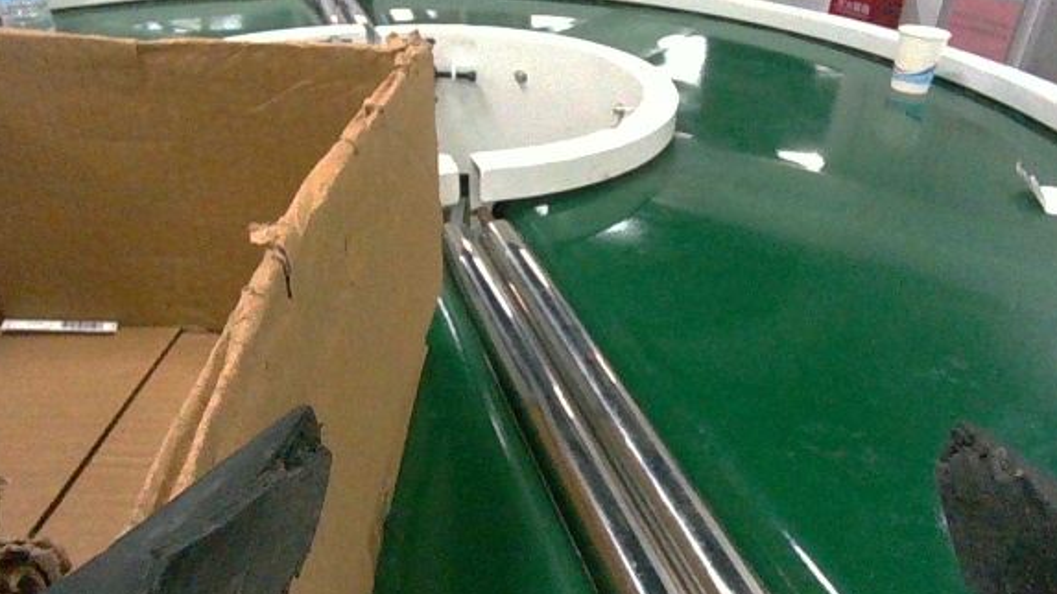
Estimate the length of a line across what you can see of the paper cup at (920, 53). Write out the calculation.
Real size ≈ 10.5 cm
Opposite edges: (913, 94), (925, 25)
Size in pixels = sqrt((925 - 913)^2 + (94 - 25)^2) = 70 px
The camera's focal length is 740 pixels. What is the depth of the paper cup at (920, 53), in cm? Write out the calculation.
Distance from the camera = focal length * real size / size in pixels = 740 * 10.5 / 70 = 111.0 cm
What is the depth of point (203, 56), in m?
0.370
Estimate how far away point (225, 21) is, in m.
1.240
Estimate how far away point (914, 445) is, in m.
0.435
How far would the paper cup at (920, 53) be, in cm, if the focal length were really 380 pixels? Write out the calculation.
Distance from the camera = focal length * real size / size in pixels = 380 * 10.5 / 70 = 57.0 cm
